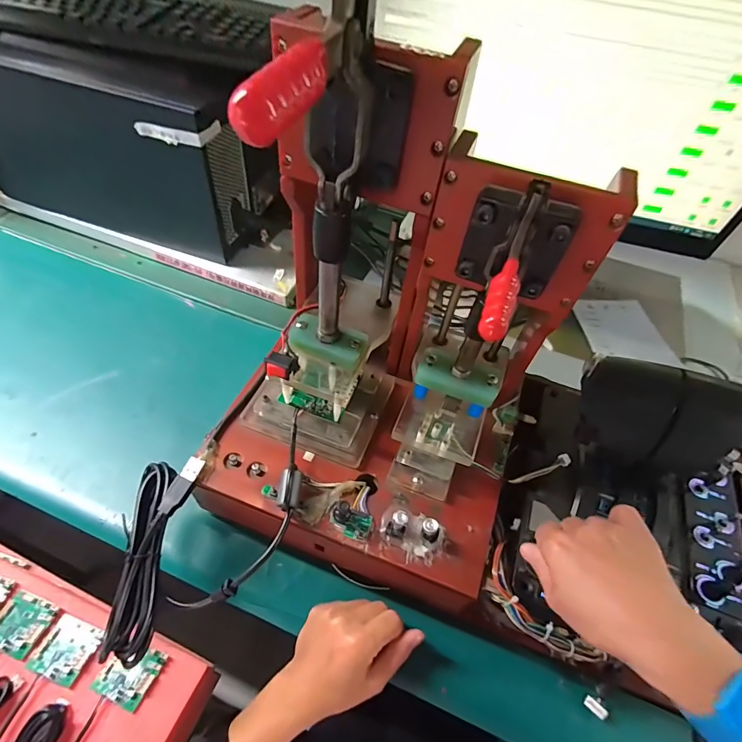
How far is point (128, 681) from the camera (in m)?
0.447
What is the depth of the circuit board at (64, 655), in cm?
46.1
